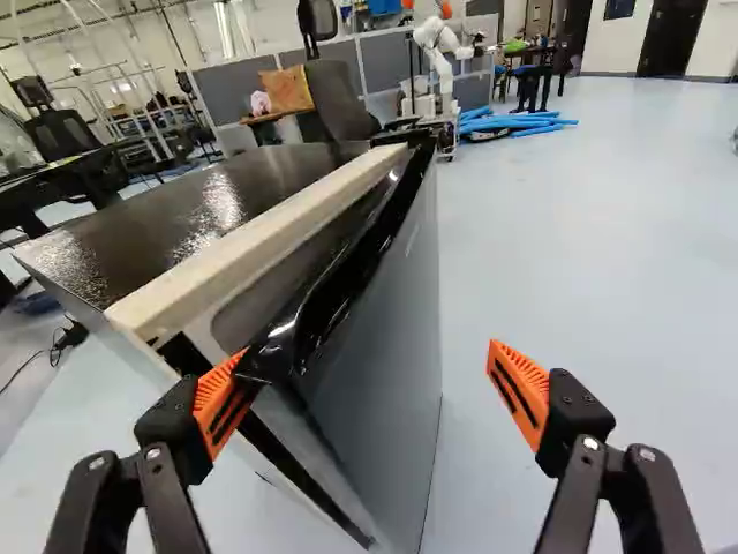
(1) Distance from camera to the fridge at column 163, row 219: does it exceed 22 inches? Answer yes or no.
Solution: no
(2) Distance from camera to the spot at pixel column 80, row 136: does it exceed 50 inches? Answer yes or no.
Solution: yes
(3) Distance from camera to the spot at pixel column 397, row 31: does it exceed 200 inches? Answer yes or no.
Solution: no
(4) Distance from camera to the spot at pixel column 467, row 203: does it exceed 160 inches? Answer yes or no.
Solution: no
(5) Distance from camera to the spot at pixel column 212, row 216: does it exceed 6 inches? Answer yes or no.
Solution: yes
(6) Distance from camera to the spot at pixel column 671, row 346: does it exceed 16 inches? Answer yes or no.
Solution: yes
